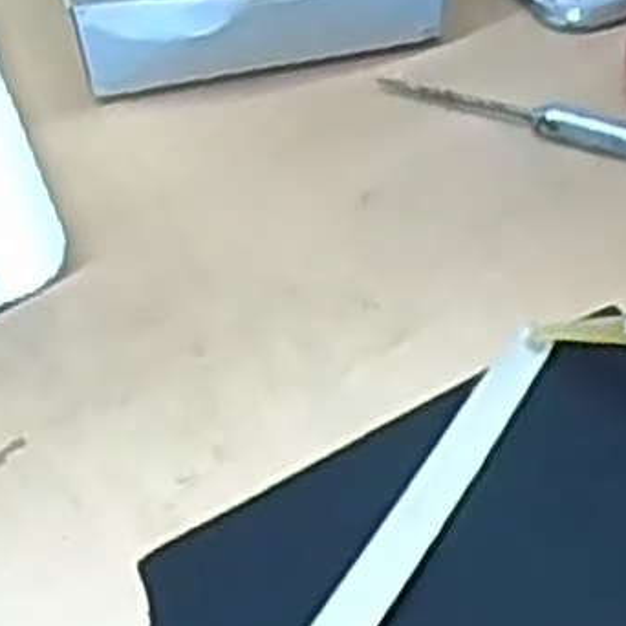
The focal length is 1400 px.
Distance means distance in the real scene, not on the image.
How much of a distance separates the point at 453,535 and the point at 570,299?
0.101 metres

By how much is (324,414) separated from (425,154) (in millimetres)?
112

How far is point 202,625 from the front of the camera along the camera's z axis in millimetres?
383

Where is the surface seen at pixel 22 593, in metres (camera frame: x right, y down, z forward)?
(-0.083, 0.080, 0.395)

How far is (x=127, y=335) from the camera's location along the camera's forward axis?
1.471ft

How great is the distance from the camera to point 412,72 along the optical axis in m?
0.508

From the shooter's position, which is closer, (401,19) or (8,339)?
(8,339)

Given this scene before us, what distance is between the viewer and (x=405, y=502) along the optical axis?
0.399 metres

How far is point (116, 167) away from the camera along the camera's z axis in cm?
48.7

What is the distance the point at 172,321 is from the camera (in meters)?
0.451

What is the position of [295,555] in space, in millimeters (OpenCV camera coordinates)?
(-5, 69, 393)

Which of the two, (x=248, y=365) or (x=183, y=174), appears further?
(x=183, y=174)

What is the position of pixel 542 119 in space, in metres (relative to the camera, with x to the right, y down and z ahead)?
(0.079, -0.066, 0.489)

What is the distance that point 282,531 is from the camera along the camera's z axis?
39.9cm

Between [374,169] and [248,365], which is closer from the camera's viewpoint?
[248,365]

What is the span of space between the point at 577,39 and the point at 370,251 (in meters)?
0.119

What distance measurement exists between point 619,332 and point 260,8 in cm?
16.6

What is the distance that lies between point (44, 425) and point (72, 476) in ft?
0.069

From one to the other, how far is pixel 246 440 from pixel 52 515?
6.2cm

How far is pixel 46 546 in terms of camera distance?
1.327ft

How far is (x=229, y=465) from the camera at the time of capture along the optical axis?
41.7 centimetres
